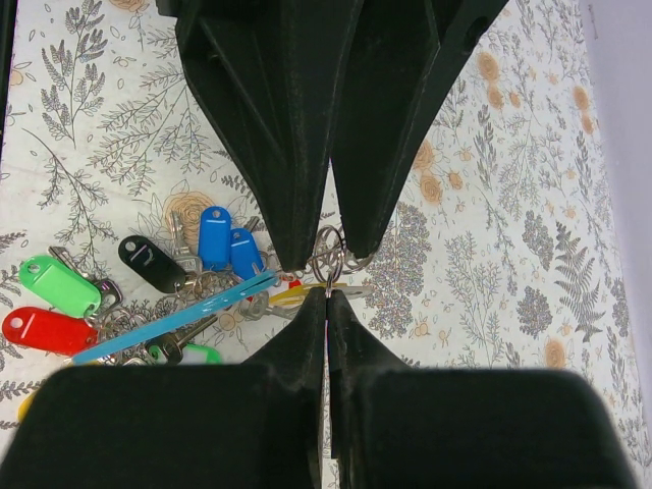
[INFO] the point at column 103, row 329 z distance from camera: 24.6 cm
[INFO] camera range to the point at column 291, row 86: 9.3 cm
[INFO] lens-to-point at column 562, row 33 distance: 58.9 cm
[INFO] real distance the point at column 562, row 33 to the point at column 103, row 329: 70.5 cm
[INFO] measured distance the point at column 323, row 74 to the point at column 638, row 269: 65.3 cm
[INFO] nearer the camera, the point at column 510, row 26 or the point at column 323, row 74: the point at column 323, row 74
[INFO] the point at column 638, row 269 depth from viewpoint: 56.7 cm
